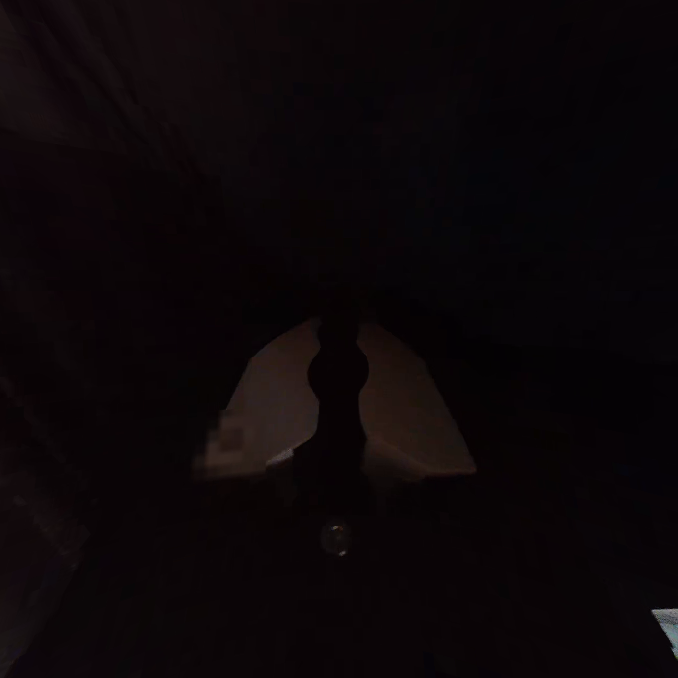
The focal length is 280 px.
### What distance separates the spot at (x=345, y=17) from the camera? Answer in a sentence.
The picture puts the spot at (x=345, y=17) at a depth of 6.8 cm.

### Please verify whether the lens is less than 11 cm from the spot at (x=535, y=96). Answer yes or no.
Yes.

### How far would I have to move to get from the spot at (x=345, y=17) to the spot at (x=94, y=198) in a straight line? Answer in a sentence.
A string stretched from the spot at (x=345, y=17) to the spot at (x=94, y=198) would measure 8.3 cm.

